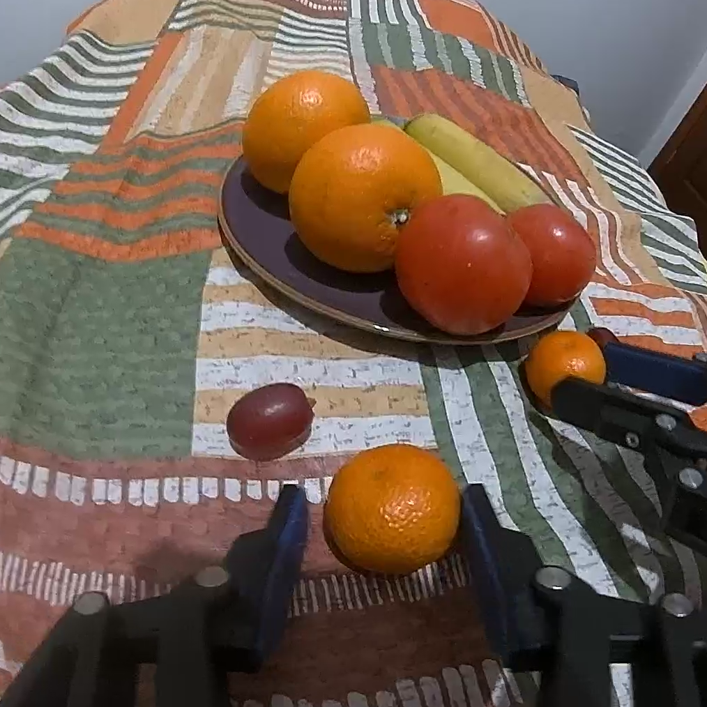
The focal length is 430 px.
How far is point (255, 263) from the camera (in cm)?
15.9
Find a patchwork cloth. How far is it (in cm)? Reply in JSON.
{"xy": [92, 327], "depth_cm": 13.8}
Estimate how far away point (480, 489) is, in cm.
11.7
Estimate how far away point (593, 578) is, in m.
0.120
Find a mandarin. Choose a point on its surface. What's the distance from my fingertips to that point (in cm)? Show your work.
Where the fingertips would meet: pixel (384, 498), depth ≈ 13.1 cm
Mandarin: pixel (392, 510), depth ≈ 10.5 cm
Forward = object depth − fingertip depth = 10.5 − 13.1 = -2.6 cm
Right of the fingertips ≈ 0.2 cm
Down from the fingertips ≈ -0.4 cm
Straight-line distance = √(forward² + right² + down²) = √((-2.6)² + 0.2² + (-0.4)²) = 2.6 cm
